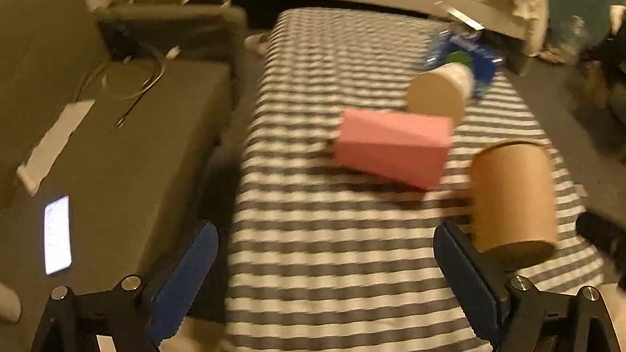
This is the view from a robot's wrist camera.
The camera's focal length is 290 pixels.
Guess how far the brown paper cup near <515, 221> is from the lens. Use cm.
roughly 16.5 centimetres
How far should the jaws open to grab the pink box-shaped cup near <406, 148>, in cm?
roughly 5.7 centimetres
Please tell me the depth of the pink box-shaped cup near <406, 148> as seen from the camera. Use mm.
roughly 225 millimetres
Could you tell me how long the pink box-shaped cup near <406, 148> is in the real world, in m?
roughly 0.091 metres
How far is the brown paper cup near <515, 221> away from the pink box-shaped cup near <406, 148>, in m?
roughly 0.105 metres
